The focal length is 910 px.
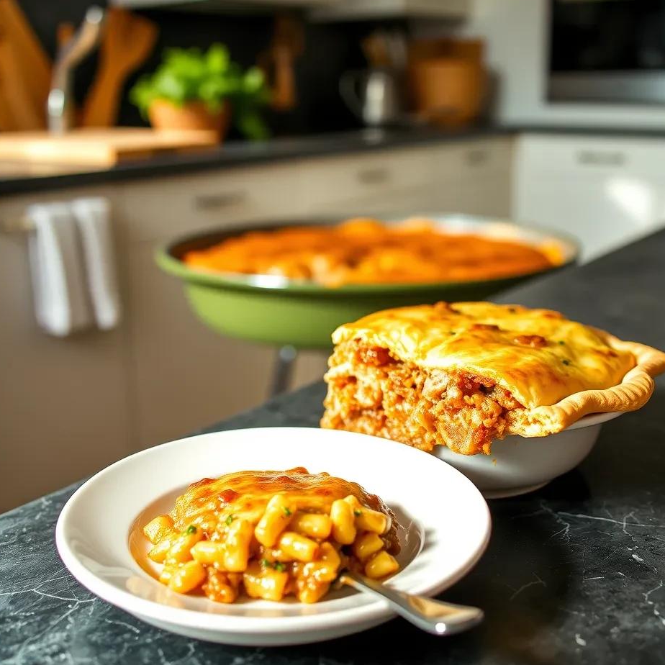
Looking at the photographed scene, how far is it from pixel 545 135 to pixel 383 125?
728 mm

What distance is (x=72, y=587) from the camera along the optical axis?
1.89 feet

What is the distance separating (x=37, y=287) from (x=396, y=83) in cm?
250

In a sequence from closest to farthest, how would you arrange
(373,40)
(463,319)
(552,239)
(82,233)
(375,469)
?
(375,469), (463,319), (552,239), (82,233), (373,40)

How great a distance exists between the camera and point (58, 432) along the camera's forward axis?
2353 millimetres

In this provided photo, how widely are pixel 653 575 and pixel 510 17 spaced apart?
4.21m

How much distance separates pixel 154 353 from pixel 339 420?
192 centimetres

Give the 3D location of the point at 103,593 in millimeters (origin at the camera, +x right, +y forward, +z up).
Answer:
(-120, 477, -136)

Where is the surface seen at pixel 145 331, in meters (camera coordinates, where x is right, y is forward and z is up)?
(-0.52, 2.54, 0.00)

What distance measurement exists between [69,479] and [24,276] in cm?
54

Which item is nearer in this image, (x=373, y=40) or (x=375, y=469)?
(x=375, y=469)

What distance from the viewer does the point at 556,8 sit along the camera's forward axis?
4096mm

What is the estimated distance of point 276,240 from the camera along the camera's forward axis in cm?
169

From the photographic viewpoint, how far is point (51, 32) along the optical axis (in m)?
3.05

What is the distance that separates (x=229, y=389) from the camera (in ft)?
9.26

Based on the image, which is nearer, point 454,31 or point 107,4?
point 107,4

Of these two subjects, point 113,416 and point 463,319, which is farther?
point 113,416

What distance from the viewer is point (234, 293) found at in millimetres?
1335

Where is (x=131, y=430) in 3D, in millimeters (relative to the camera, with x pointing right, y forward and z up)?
(-560, 2546, -272)

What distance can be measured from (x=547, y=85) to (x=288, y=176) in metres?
1.86

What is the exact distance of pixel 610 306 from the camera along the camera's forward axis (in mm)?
1238

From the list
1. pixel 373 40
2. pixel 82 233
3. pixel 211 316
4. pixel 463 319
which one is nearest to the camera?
pixel 463 319

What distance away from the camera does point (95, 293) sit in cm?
230
